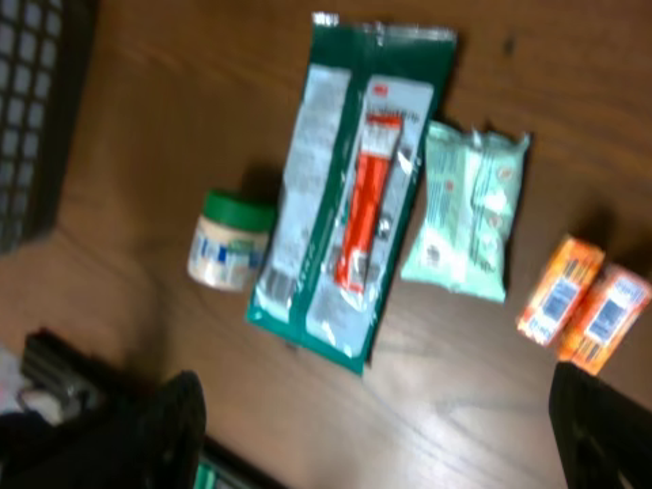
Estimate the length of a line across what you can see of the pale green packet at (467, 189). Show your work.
Actual span ≈ 12.8 cm
Endpoints: (452, 290), (477, 132)
Span in pixels = √((477 − 452)² + (290 − 132)²) = 160 px
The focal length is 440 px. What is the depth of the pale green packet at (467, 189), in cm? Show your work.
Distance from the camera = focal length × actual span / span in pixels = 440 × 12.8 / 160 = 35.2 cm
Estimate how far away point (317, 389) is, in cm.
43.6
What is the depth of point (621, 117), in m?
0.323
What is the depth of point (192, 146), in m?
0.485
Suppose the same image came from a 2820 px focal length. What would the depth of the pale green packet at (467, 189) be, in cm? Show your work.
Distance from the camera = focal length × actual span / span in pixels = 2820 × 12.8 / 160 = 225.6 cm
